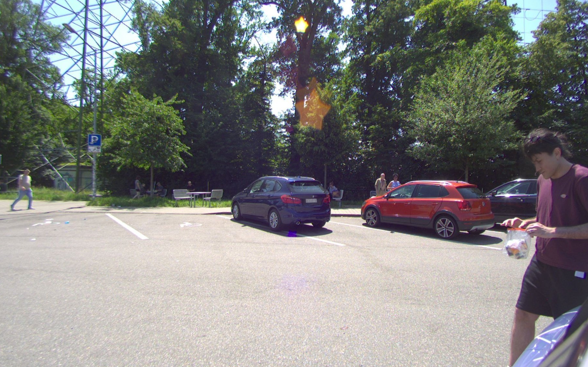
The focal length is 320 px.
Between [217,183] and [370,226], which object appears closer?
[370,226]

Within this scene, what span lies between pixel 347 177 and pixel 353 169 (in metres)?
1.22

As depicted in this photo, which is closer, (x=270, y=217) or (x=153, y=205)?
(x=270, y=217)

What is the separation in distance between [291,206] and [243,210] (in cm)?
262

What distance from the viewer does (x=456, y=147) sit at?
18.2 metres

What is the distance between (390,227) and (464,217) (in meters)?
2.38

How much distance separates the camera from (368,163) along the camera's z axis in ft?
81.9

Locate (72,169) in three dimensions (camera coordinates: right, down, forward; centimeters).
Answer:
(-2574, -160, 3689)

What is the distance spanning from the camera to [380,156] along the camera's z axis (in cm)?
2480

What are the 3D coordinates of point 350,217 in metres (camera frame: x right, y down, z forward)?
(2.19, 1.26, 12.46)

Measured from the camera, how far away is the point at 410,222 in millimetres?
9261

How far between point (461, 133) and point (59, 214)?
752 inches

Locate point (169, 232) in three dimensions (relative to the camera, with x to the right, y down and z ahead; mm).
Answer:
(-3384, 1283, 8687)

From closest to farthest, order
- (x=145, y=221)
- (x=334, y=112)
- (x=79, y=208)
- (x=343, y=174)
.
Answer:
1. (x=145, y=221)
2. (x=79, y=208)
3. (x=334, y=112)
4. (x=343, y=174)

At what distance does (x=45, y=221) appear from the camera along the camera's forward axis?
34.8 feet

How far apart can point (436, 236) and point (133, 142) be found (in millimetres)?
15576

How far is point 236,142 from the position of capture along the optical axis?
2681cm

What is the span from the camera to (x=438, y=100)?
67.2ft

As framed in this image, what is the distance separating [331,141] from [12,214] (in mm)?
14953

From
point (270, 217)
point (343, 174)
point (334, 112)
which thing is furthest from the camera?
point (343, 174)

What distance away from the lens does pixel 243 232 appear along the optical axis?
8920 mm

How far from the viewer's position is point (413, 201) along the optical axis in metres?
9.19
